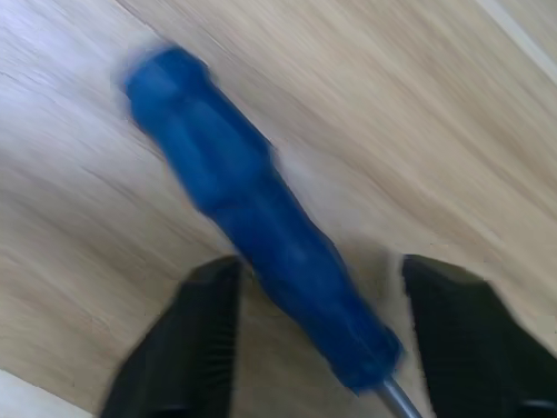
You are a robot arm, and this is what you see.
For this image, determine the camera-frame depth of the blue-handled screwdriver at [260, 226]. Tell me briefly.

Approximately 9.0 cm.

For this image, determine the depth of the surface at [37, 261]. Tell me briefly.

Approximately 9.0 cm.

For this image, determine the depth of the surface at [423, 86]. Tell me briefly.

Approximately 12.1 cm.

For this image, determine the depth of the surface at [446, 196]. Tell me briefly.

Approximately 12.3 cm.

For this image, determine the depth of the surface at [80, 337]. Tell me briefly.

Approximately 9.3 cm.

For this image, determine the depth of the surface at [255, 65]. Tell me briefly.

Approximately 10.7 cm.

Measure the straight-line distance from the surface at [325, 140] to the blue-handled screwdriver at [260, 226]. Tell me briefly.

Around 3.4 cm, point to point.

